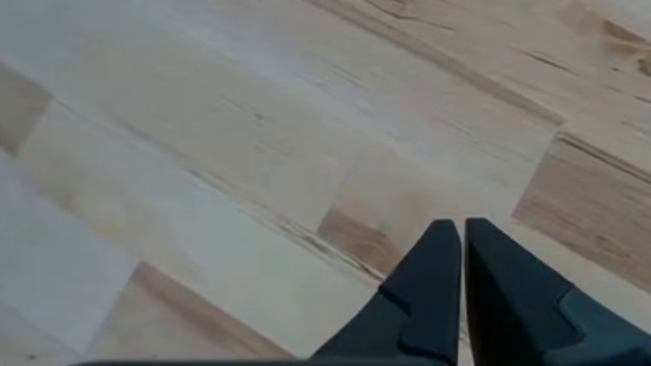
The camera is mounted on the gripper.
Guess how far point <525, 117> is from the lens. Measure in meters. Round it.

0.21 m

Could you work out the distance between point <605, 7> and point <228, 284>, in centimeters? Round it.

19 cm

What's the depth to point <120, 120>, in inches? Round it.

10 in

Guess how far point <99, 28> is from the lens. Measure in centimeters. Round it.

25 cm

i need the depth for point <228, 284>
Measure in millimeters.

230 mm

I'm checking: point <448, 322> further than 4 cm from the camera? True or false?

true

